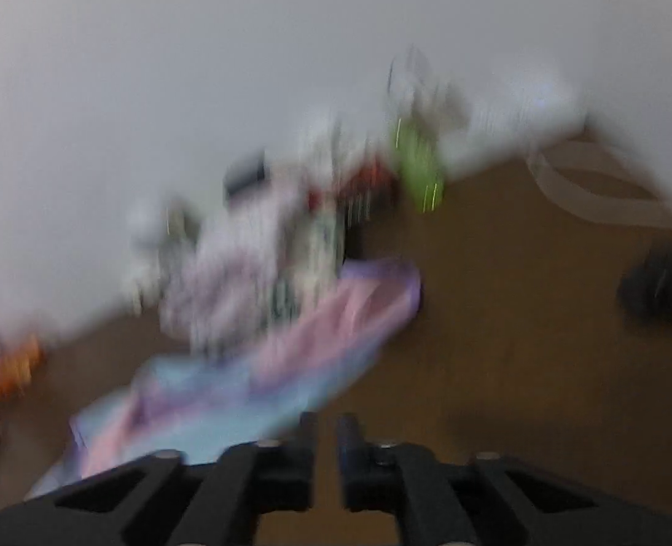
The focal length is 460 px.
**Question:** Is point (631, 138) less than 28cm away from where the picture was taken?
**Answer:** no

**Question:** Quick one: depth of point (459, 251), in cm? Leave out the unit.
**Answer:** 37.1

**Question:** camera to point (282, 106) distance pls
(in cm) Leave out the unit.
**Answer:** 51.9

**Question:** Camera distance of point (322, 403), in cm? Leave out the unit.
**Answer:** 31.6

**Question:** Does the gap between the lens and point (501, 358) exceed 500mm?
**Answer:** no

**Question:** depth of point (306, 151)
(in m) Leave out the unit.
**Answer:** 0.495

